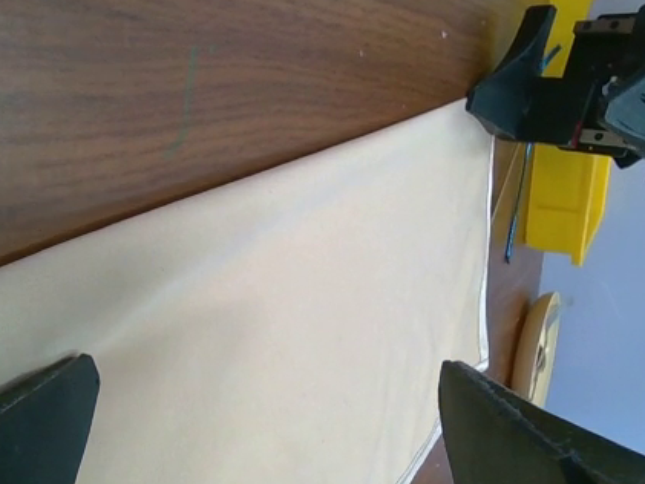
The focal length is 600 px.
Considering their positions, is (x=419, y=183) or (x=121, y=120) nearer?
(x=121, y=120)

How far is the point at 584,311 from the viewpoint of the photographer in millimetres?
888

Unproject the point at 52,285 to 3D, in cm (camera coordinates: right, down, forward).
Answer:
(-6.4, 1.0, 13.8)

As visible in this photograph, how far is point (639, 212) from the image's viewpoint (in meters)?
0.84

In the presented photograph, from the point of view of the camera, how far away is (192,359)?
0.614 feet

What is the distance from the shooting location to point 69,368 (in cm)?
12.9

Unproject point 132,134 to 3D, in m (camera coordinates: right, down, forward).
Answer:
(-0.050, -0.028, 0.156)

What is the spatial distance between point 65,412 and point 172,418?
61 millimetres

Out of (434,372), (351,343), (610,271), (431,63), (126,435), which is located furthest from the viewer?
(610,271)

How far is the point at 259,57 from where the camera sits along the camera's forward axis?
202 millimetres

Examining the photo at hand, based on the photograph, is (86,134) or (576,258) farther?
(576,258)

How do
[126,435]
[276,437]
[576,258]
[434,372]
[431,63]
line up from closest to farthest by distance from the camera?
[126,435], [276,437], [431,63], [434,372], [576,258]

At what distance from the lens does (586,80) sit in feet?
1.46

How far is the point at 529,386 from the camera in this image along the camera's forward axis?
728mm

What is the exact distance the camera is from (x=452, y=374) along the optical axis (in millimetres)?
135

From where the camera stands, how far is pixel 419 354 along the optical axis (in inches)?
15.39

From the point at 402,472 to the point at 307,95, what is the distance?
0.27m

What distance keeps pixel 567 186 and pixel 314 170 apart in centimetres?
48.1

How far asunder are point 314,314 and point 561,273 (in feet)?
2.39

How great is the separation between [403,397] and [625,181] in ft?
2.02

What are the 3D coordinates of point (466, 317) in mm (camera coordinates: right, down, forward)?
(117, 62, 490)

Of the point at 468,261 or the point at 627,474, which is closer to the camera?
the point at 627,474

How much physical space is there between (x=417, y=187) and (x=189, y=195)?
194 millimetres
